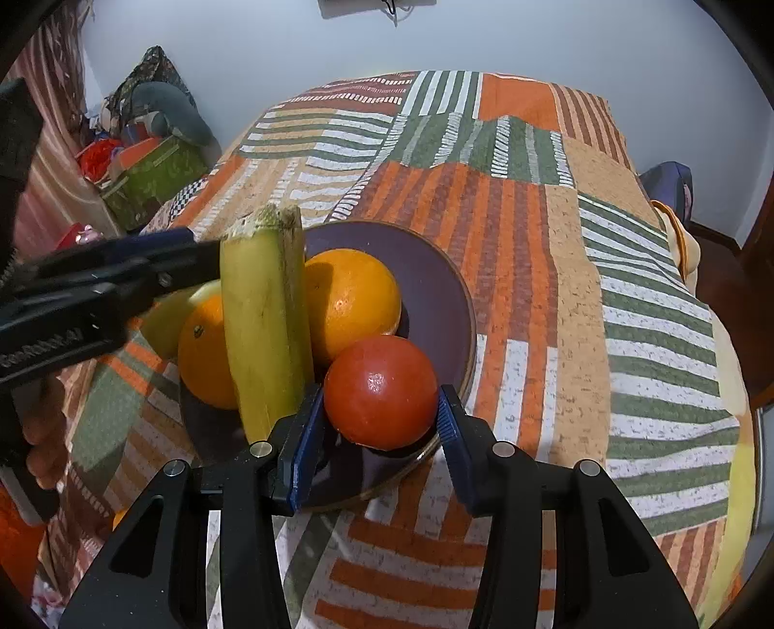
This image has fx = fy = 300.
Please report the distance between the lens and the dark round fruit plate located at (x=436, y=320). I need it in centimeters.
approx. 15.6 centimeters
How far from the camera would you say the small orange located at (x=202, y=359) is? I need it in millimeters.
approx. 133 millimeters
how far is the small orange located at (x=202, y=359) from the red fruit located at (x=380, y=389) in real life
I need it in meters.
approx. 0.098 meters
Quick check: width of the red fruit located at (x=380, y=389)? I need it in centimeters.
approx. 4.1 centimeters
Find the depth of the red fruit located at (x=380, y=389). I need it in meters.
approx. 0.095 meters
